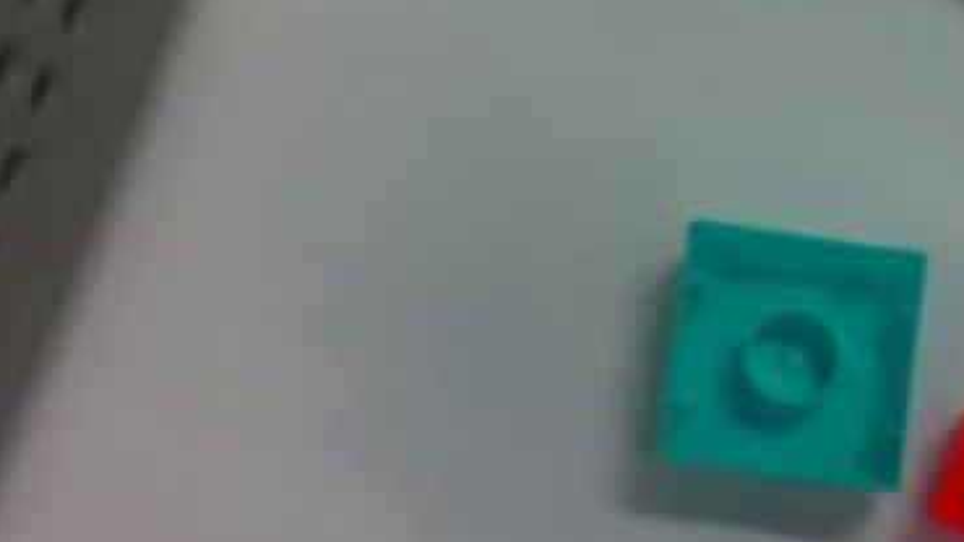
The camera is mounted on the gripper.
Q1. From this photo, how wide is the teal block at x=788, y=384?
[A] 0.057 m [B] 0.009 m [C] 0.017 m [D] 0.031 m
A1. [D] 0.031 m

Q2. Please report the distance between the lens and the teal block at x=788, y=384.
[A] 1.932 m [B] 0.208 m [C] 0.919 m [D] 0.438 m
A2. [B] 0.208 m

